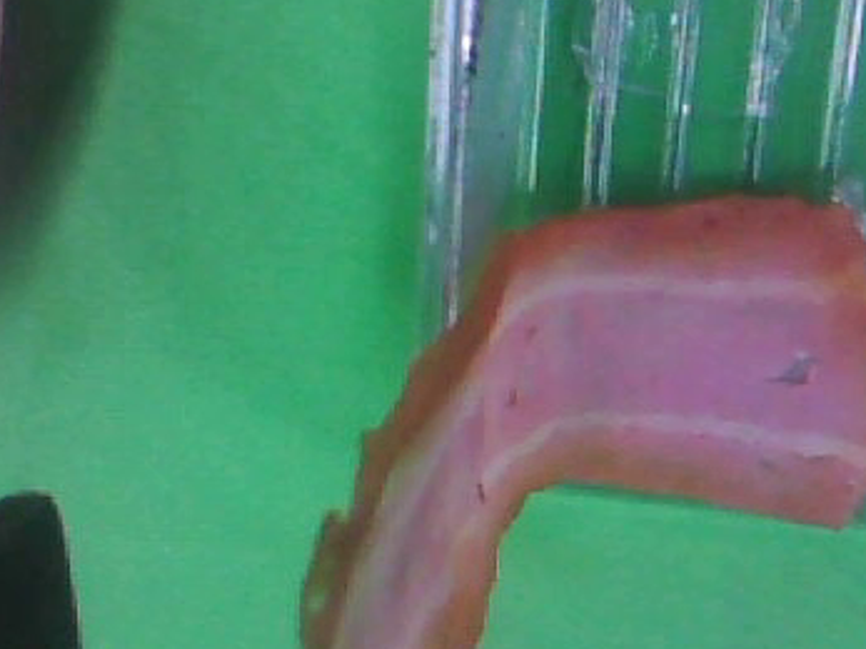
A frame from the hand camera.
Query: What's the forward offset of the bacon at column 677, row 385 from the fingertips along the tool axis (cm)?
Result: 6.2
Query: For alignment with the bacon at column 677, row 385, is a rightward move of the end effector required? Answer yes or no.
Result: Yes
